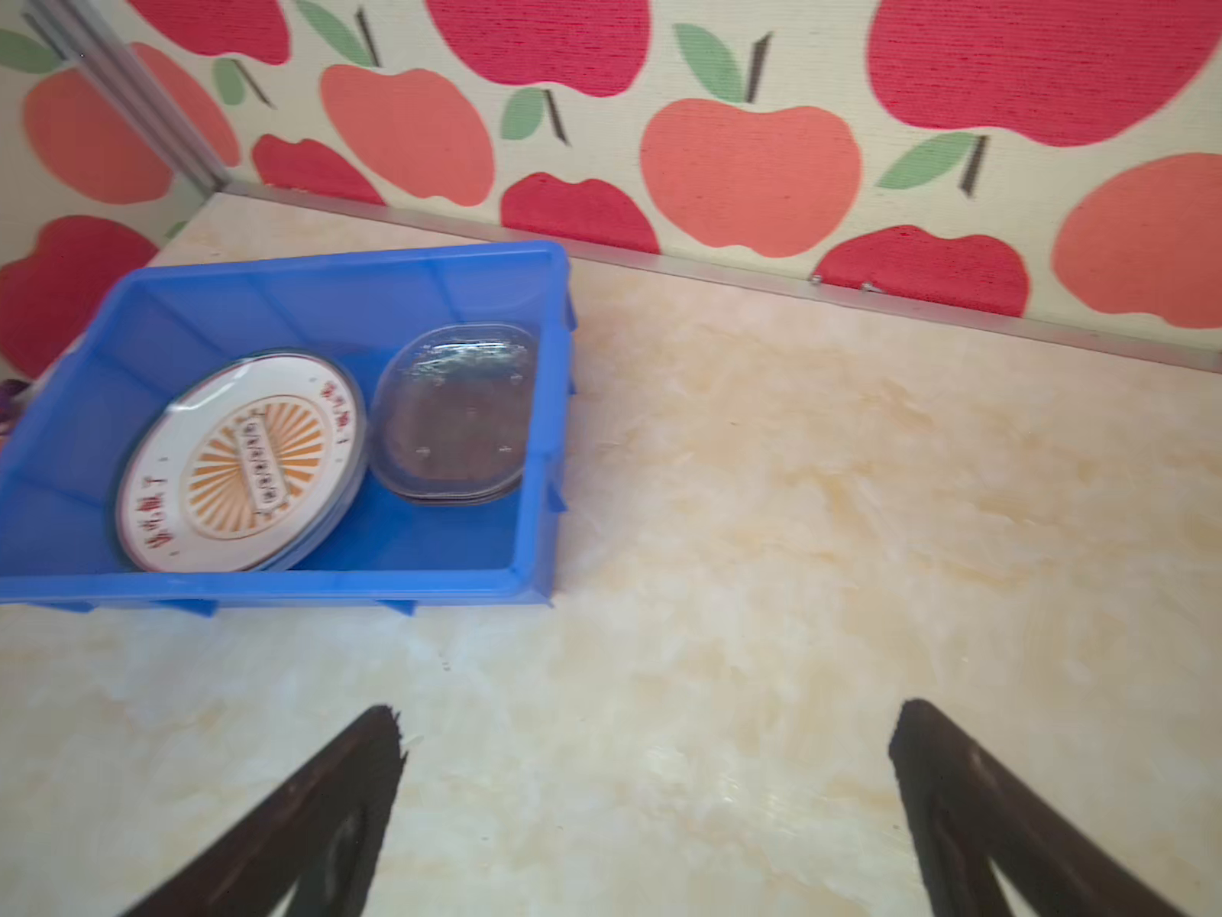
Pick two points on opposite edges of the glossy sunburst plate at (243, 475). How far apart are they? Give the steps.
Real span ≈ 18.5 cm
Edges: (127, 465), (362, 458)
Span in pixels = sqrt((362 - 127)^2 + (465 - 458)^2) = 235 px
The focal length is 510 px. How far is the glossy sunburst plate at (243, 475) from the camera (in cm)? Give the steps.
Depth = focal length * real span / span in pixels = 510 * 18.5 / 235 = 40.1 cm
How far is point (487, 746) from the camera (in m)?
0.323
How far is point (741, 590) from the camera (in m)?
0.352
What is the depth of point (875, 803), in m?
0.291
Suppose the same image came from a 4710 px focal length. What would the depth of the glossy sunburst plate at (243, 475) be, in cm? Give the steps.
Depth = focal length * real span / span in pixels = 4710 * 18.5 / 235 = 370.8 cm
